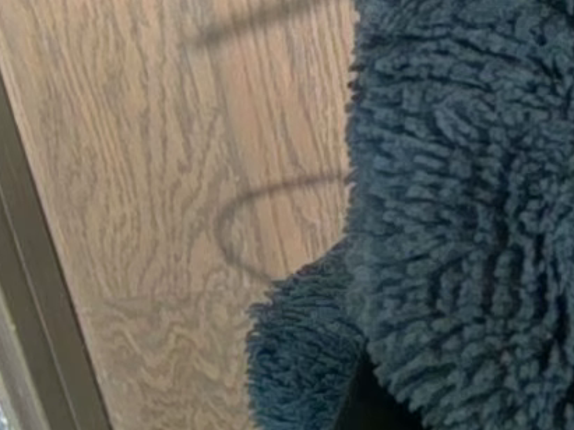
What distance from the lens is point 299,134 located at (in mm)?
517

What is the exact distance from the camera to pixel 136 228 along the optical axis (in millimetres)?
564

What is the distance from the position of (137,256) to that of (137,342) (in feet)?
0.210

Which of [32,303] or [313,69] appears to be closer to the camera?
[313,69]

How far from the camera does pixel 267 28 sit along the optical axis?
0.490 metres

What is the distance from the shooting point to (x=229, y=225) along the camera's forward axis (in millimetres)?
553

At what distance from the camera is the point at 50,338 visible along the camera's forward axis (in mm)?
575

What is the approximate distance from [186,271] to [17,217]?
0.100 meters

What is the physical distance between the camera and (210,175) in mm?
539

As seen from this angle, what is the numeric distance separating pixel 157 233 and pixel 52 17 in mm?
138

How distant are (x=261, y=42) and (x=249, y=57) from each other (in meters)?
0.012

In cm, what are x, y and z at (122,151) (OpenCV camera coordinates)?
(-9.1, -3.7, 54.0)

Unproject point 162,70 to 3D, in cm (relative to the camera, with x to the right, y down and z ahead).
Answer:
(-6.6, -7.9, 51.1)

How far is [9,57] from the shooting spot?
521 mm

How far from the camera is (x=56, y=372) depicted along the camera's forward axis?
578mm

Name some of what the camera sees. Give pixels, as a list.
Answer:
- cloth [521, 87]
